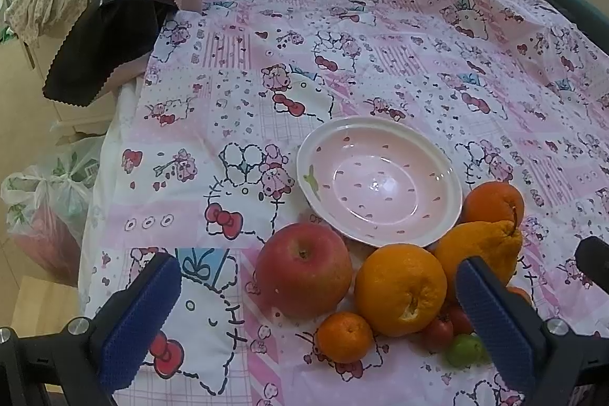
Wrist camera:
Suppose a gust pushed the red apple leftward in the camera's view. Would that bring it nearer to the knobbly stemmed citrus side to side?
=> No
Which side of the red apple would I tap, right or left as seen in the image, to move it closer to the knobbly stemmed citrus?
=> Left
